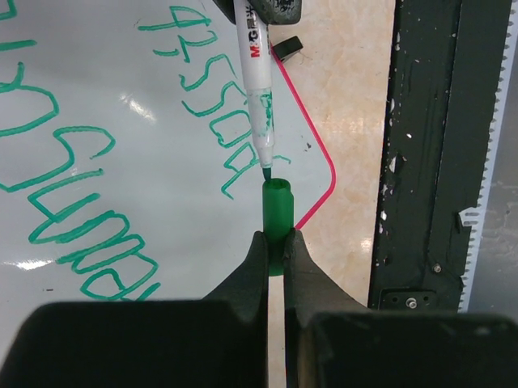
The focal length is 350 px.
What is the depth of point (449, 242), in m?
0.420
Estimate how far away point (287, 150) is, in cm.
32.1
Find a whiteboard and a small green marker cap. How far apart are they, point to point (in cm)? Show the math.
Whiteboard: pixel (96, 177), depth: about 20.8 cm
Small green marker cap: pixel (278, 197), depth: about 13.3 cm
Offset across the image: about 11.0 cm
Depth offset = 20.8 - 13.3 = 7.5 cm
Total distance = sqrt(offset across the image^2 + depth offset^2) = sqrt(11.0^2 + 7.5^2) = 13.3 cm
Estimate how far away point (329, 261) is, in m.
0.423
